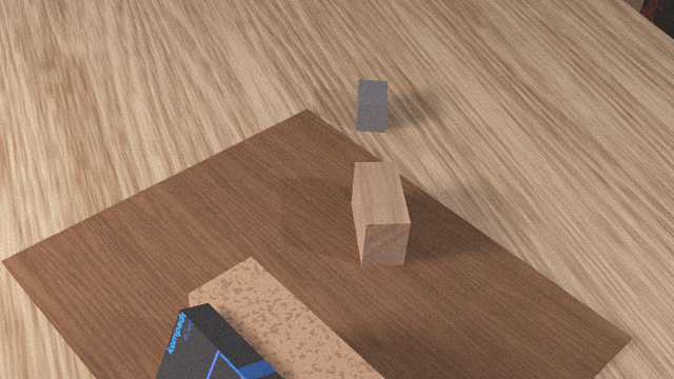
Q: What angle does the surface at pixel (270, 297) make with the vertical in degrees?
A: Approx. 90 deg.
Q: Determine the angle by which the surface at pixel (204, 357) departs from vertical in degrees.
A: Approx. 25 deg.
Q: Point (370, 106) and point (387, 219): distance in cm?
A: Approx. 15 centimetres.
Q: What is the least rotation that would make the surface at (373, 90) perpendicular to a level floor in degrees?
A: Approx. 90 deg.
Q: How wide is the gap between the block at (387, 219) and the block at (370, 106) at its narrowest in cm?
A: Approx. 9 centimetres.
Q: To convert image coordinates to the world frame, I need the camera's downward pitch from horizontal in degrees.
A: Approx. 42 deg.
